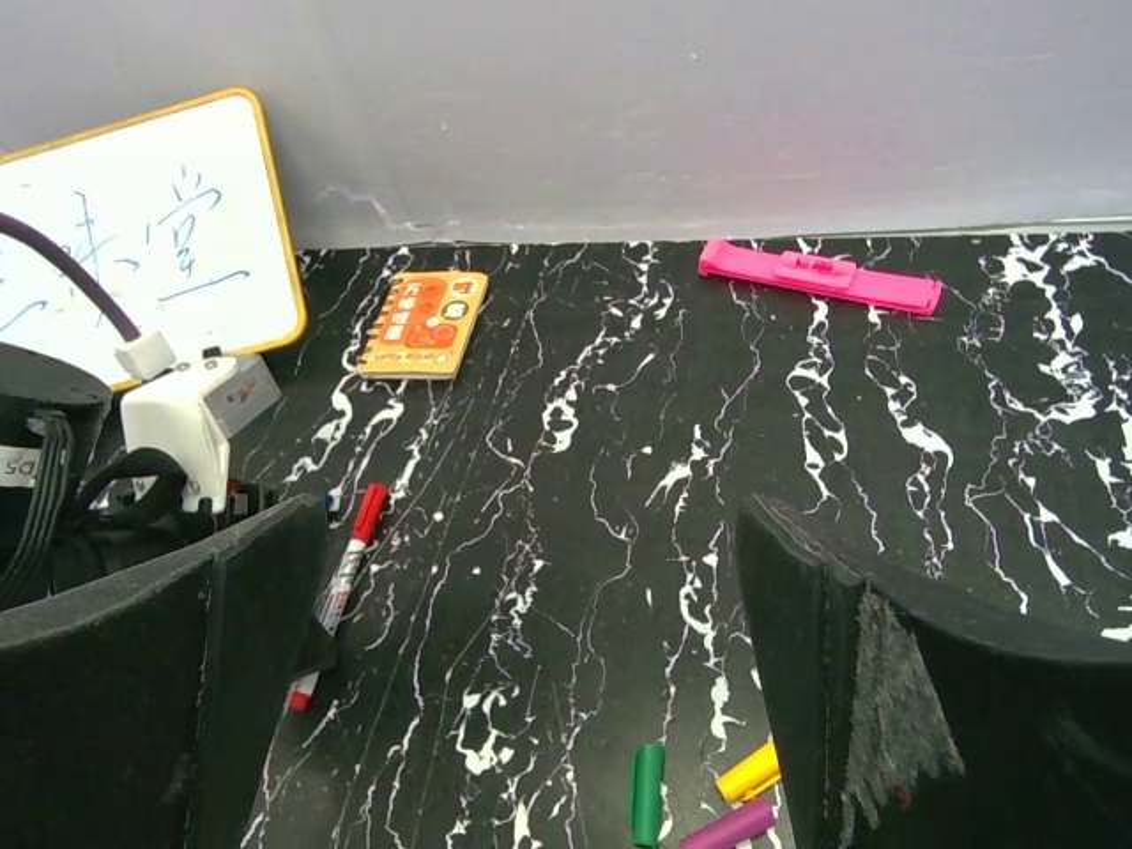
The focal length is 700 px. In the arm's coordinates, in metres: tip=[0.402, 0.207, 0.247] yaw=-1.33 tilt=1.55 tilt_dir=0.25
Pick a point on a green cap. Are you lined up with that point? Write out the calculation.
Green cap: at (650, 756)
Where the gripper would land if it went straight down: (661, 757)
Gap right in the image ≈ -0.005 m
Gap up in the image ≈ 0.000 m
Image right, in the arm's axes = (cos(yaw), sin(yaw)) = (cos(-1.33), sin(-1.33)) = (0.238, -0.971)
Image up, in the arm's axes = (-sin(yaw), cos(yaw)) = (0.971, 0.238)
Move = gap right · image right + gap up · image up = -0.005 · (0.238, -0.971) + 0.000 · (0.971, 0.238) = (-0.001, 0.005) m
New position = tip + move = (0.402, 0.207) + (-0.001, 0.005) = (0.401, 0.212) m
Length of the move = √((-0.001)² + 0.005²) = 0.005 m
Lined up (within 0.02 m)? 0.005 < 0.02, so yes
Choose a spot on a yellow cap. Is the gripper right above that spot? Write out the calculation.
Yellow cap: at (756, 773)
Where the gripper would land if it went straight down: (661, 757)
Gap right in the image ≈ 0.041 m
Gap up in the image ≈ -0.009 m
Image right, in the arm's axes = (cos(yaw), sin(yaw)) = (cos(-1.33), sin(-1.33)) = (0.238, -0.971)
Image up, in the arm's axes = (-sin(yaw), cos(yaw)) = (0.971, 0.238)
Move = gap right · image right + gap up · image up = 0.041 · (0.238, -0.971) + (-0.009) · (0.971, 0.238) = (0.001, -0.042) m
New position = tip + move = (0.402, 0.207) + (0.001, -0.042) = (0.403, 0.165) m
Length of the move = √(0.001² + (-0.042)²) = 0.042 m
Lined up (within 0.02 m)? 0.042 ≥ 0.02, so no
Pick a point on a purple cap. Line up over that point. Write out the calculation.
Purple cap: at (749, 821)
Where the gripper would land if it went straight down: (661, 757)
Gap right in the image ≈ 0.035 m
Gap up in the image ≈ -0.028 m
Image right, in the arm's axes = (cos(yaw), sin(yaw)) = (cos(-1.33), sin(-1.33)) = (0.238, -0.971)
Image up, in the arm's axes = (-sin(yaw), cos(yaw)) = (0.971, 0.238)
Move = gap right · image right + gap up · image up = 0.035 · (0.238, -0.971) + (-0.028) · (0.971, 0.238) = (-0.019, -0.041) m
New position = tip + move = (0.402, 0.207) + (-0.019, -0.041) = (0.383, 0.166) m
Length of the move = √((-0.019)² + (-0.041)²) = 0.045 m
Lined up before the move (within 0.02 m)? 0.045 ≥ 0.02, so no
